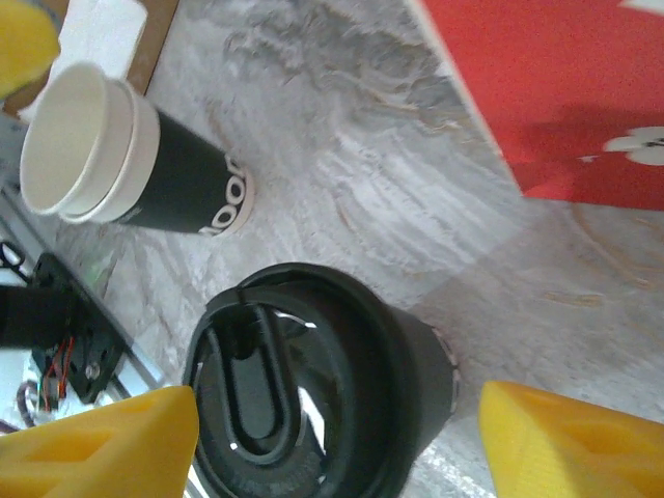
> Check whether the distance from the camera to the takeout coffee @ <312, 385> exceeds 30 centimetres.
Nope
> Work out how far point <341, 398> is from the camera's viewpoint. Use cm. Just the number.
10.8
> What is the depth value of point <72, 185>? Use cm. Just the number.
22.6
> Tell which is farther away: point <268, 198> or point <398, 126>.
point <268, 198>
